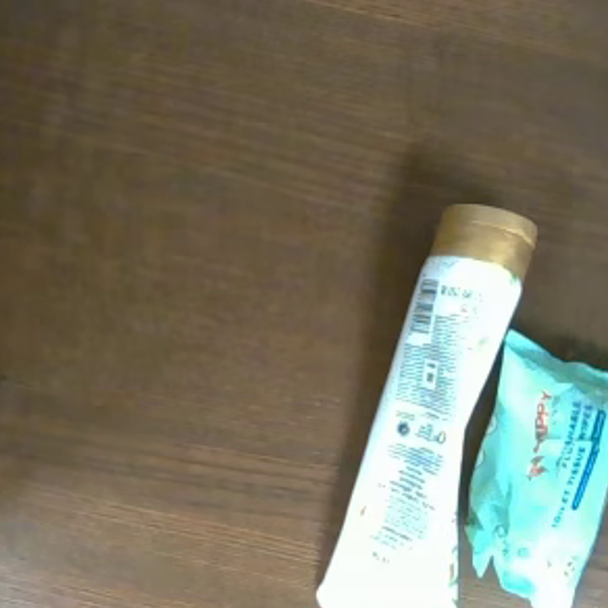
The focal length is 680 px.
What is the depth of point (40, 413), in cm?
35.3
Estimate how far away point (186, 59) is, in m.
0.357
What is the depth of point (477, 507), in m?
0.336
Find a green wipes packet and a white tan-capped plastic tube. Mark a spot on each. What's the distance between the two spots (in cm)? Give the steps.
Green wipes packet: pixel (571, 407), depth ≈ 32.0 cm
White tan-capped plastic tube: pixel (392, 575), depth ≈ 32.4 cm
Difference in the image plane ≈ 11.7 cm
Depth difference = 32.4 - 32.0 = 0.4 cm
Total distance = √(difference in the image plane² + depth difference²) = √(11.7² + 0.4²) = 11.7 cm
